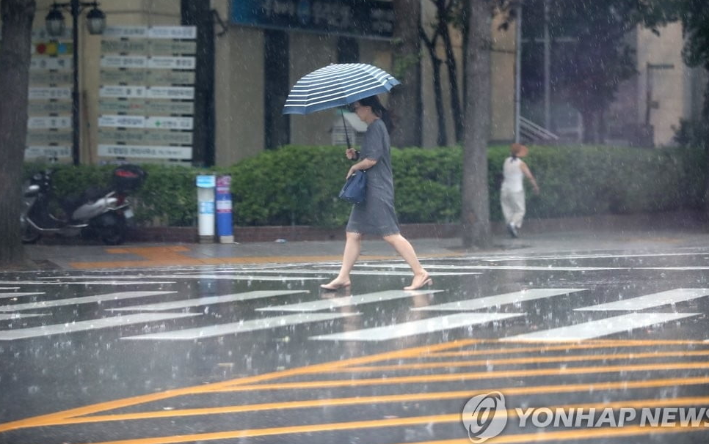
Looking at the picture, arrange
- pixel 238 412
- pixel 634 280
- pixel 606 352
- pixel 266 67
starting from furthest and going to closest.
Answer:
pixel 266 67 > pixel 634 280 > pixel 606 352 > pixel 238 412

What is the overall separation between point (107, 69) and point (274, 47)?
396 cm

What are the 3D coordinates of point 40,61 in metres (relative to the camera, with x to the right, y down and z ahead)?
(-5.76, -2.93, 22.54)

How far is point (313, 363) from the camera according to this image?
25.6 feet

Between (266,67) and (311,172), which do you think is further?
(266,67)

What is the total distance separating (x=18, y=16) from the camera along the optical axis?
1580 centimetres

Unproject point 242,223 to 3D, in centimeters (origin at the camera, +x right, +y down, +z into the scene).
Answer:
(-182, 3, 2002)

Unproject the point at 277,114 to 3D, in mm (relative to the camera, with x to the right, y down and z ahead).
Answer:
(-1564, -2193, 25093)

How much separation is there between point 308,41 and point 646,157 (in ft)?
24.1

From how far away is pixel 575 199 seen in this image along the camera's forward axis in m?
23.5

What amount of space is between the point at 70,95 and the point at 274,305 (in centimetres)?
1262

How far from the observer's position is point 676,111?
148 feet

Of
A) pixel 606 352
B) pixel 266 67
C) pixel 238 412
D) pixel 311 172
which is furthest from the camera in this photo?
pixel 266 67

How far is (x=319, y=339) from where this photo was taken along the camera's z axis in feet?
29.0

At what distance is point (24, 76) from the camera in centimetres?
1604

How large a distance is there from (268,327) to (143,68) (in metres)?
13.2

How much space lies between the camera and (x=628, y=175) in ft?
80.8

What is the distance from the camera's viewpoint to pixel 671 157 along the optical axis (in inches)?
1011

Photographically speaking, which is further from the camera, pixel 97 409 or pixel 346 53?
pixel 346 53

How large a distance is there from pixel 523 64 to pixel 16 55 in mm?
22210

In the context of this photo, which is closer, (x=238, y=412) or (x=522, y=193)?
(x=238, y=412)

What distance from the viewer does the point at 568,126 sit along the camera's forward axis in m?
41.0

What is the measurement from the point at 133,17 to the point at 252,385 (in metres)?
16.2
